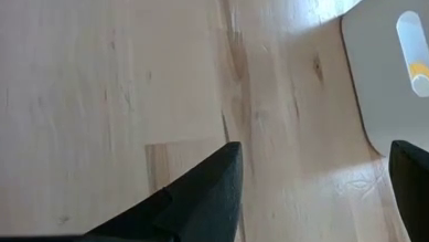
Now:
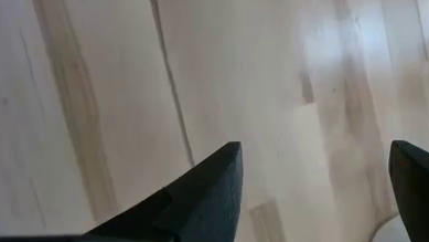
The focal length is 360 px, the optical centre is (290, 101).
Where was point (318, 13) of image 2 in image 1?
[367, 206]
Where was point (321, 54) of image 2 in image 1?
out of view
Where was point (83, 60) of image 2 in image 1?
out of view
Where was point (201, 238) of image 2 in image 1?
on the gripper
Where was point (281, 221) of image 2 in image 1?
out of view
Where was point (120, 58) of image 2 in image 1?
out of view
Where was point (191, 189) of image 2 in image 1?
on the gripper
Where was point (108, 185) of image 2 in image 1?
out of view
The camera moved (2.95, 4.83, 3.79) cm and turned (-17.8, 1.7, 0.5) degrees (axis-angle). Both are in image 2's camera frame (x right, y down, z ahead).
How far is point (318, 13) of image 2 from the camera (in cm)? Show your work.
Match in image 1: (367, 206)
Lens distortion: small
With the camera's turn undone = (367, 206) rotated by (17.8, -1.7, -0.5) degrees = (353, 90)
Shift in y = 90 - 13 = 77 px
Pixels from centre = 90 - 101 = -11 px
Depth = (focal length · move down - pixels from centre · move ahead) / shift = (360 · 4.83 - (-11) · 3.79) / 77 = (1738.8 - (-41.69)) / 77 = 1780.49 / 77 = 23.1 cm
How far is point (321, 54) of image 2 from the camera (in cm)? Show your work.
Match in image 1: out of view, so can't triangulate
Depth by eye ≈ 23.0 cm
